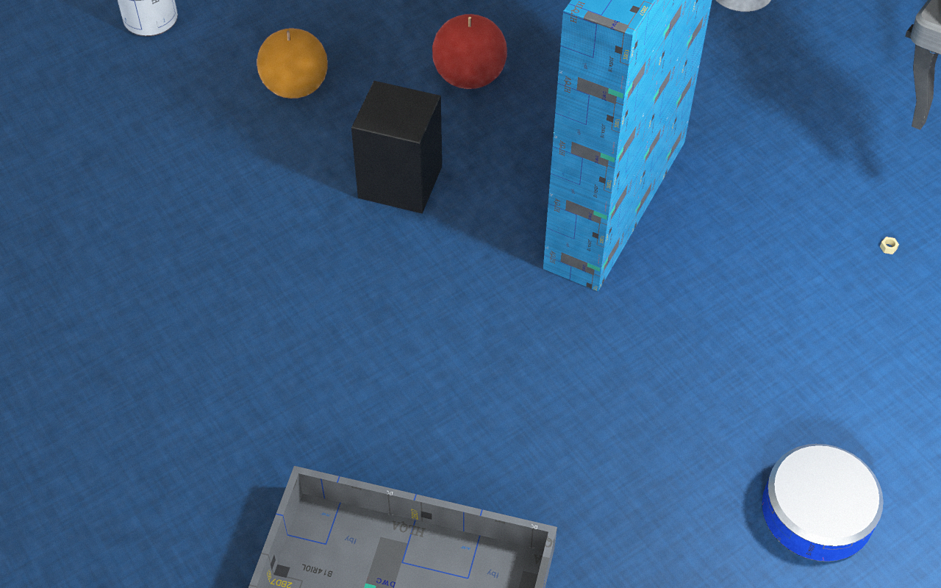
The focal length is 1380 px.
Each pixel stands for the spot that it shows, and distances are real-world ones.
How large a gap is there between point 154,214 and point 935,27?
66.9 cm

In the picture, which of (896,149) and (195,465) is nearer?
(195,465)

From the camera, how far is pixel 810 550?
1.019 m

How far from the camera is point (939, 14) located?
3.436 feet

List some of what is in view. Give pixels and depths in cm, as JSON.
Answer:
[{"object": "can", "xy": [822, 502], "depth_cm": 102.2}]

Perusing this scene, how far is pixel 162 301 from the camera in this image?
3.838 ft

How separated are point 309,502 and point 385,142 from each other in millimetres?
310

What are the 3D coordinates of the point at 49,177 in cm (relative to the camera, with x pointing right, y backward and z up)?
(-38.0, -125.0, 10.5)

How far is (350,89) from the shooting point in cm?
131.6

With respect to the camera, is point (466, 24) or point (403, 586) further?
point (466, 24)

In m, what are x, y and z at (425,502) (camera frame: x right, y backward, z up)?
(-0.033, -1.021, -0.154)

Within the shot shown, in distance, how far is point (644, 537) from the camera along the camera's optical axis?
1.043 metres

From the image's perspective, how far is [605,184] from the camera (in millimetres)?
1067

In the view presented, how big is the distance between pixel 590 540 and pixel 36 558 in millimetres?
415

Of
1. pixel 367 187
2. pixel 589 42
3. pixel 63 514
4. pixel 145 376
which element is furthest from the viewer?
pixel 367 187

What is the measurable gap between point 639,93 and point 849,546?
36.7 centimetres

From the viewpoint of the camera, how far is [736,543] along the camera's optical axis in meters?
1.041

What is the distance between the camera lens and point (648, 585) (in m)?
1.021
